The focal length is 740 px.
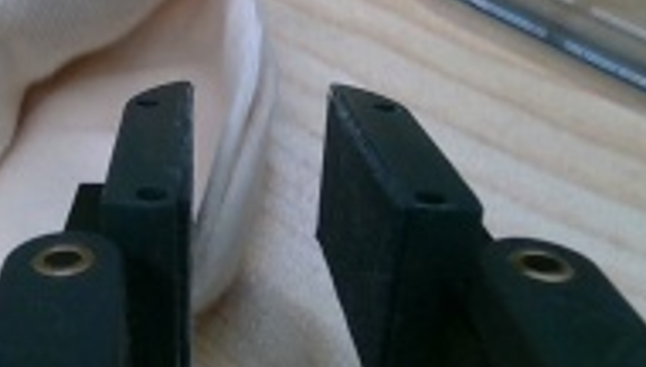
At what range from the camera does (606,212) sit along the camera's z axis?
0.459 feet

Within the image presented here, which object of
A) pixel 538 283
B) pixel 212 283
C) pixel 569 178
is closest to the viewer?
pixel 538 283

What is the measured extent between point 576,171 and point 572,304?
8.0 centimetres

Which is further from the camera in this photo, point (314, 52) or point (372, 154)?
point (314, 52)

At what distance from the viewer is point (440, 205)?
7.4 centimetres

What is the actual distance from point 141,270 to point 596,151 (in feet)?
0.340

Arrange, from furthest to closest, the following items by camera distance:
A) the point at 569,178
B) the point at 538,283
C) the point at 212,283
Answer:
the point at 569,178, the point at 212,283, the point at 538,283

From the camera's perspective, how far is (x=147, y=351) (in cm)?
6.8

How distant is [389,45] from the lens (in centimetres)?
15.5

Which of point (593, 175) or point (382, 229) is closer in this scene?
point (382, 229)

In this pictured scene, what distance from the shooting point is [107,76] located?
0.122 m

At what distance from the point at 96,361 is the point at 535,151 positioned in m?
0.111

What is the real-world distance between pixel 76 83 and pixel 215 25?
0.026m

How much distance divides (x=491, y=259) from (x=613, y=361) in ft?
0.047

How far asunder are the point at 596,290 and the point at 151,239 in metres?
0.040

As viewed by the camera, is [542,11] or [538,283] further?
[542,11]

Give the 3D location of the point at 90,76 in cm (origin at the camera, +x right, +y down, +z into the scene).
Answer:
(-4.0, -1.8, 12.2)

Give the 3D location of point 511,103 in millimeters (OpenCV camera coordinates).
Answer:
(36, -16, 150)

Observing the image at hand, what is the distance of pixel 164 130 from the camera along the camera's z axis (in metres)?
0.080

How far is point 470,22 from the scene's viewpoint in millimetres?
159

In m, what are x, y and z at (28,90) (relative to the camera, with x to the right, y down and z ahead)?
(-0.051, -0.016, 0.121)

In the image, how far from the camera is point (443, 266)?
0.248ft

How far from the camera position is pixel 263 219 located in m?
0.134
